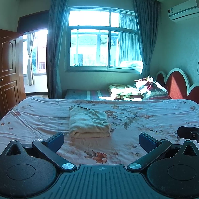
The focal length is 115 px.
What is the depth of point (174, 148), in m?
0.08
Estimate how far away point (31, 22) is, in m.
1.65
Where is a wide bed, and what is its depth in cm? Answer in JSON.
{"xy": [147, 122], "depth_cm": 67.6}
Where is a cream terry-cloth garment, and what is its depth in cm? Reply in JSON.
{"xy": [88, 122], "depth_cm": 56.3}
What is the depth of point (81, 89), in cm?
234.9
